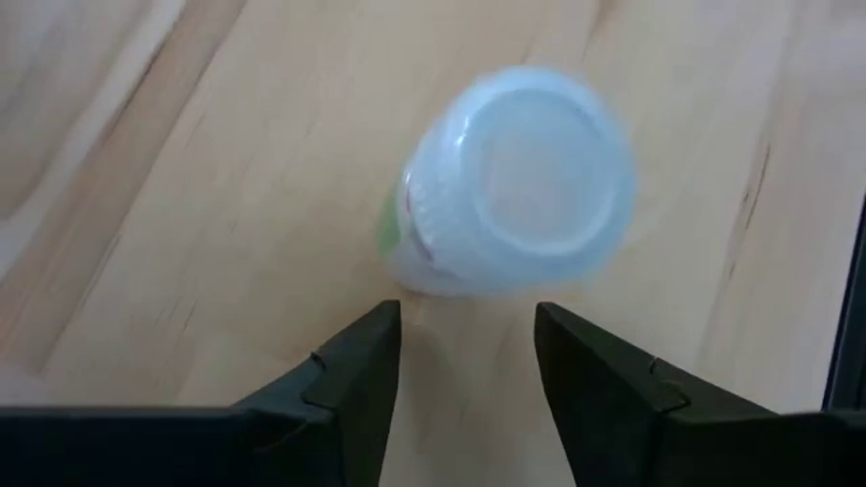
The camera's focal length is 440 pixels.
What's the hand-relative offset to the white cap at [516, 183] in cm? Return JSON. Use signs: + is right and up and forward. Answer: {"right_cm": 0.1, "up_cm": 4.3, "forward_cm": -3.9}
